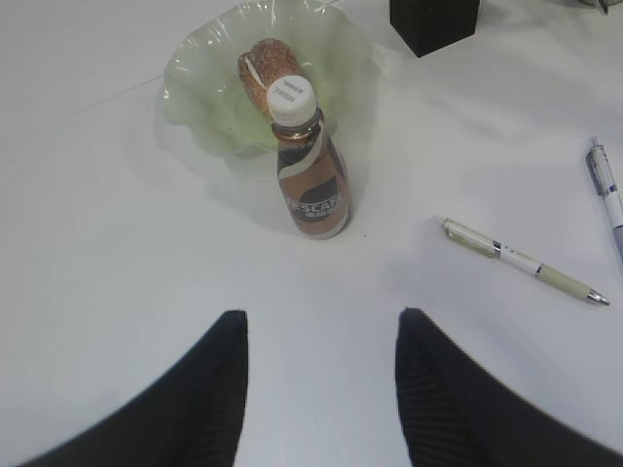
1. tool tip to the bread at x=269, y=62, distance please
(in cm)
40.3 cm
2. tool tip to the coffee bottle at x=312, y=175, distance please
(in cm)
24.8 cm
3. tool tip to the beige pen at x=458, y=233, distance please
(in cm)
31.9 cm
